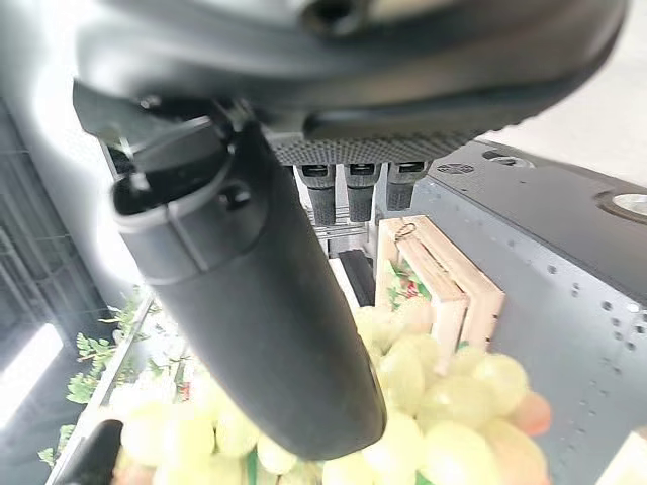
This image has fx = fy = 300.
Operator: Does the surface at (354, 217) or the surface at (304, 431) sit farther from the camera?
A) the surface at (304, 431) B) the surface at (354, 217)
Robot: B)
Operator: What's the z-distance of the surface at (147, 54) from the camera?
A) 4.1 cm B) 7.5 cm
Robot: A)
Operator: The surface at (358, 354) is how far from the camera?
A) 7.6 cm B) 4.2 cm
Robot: A)
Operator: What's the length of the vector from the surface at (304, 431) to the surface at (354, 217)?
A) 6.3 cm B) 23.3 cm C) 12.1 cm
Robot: C)
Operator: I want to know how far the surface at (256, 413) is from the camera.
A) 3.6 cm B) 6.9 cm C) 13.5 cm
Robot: B)
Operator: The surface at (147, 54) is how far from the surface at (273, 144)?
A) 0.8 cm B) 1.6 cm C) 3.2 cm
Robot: C)
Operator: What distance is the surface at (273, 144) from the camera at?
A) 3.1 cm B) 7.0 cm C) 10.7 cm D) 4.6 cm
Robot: B)
